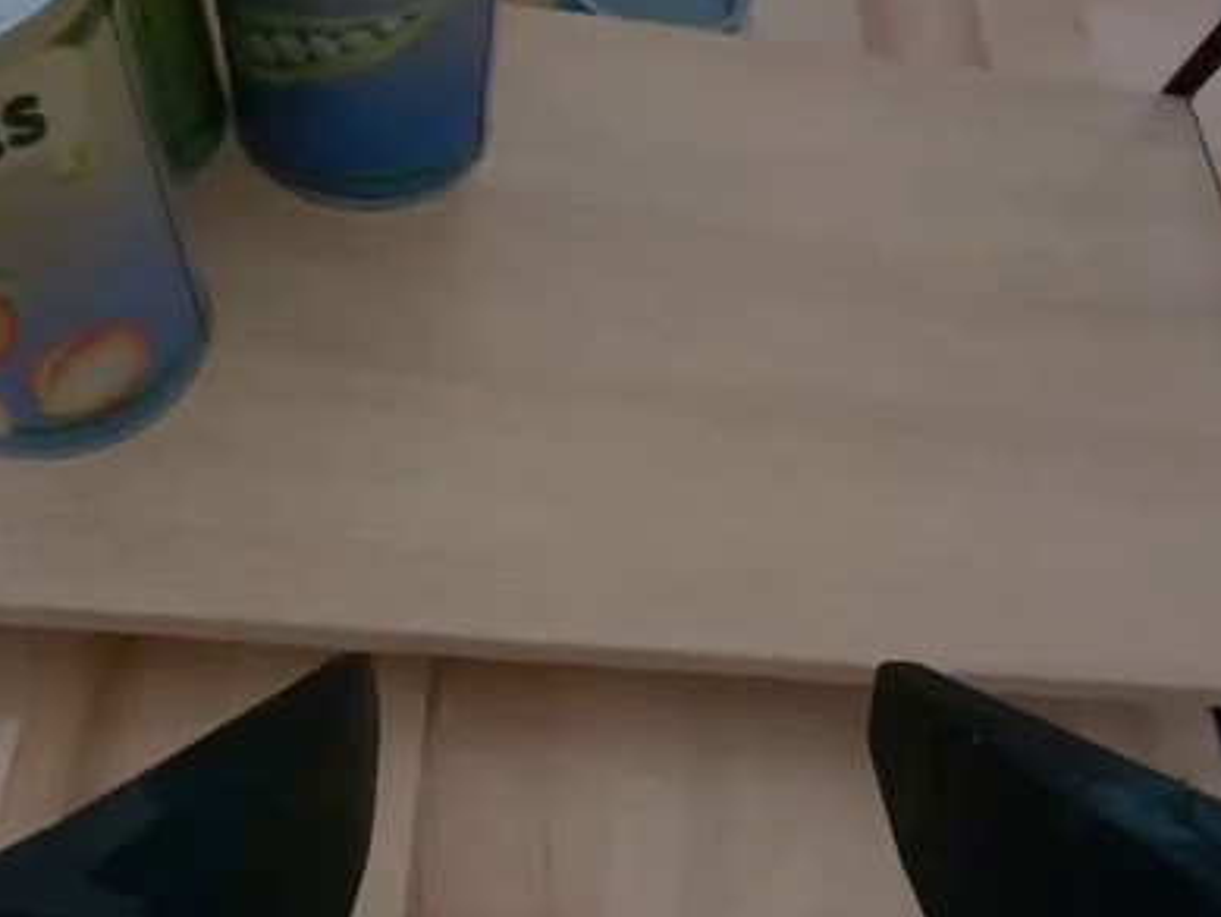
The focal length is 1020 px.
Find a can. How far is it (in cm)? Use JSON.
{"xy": [353, 39], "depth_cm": 21.6}
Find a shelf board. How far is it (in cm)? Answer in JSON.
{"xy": [786, 394], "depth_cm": 25.1}
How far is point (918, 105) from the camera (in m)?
0.304
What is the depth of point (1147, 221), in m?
0.296
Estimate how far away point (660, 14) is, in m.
0.329
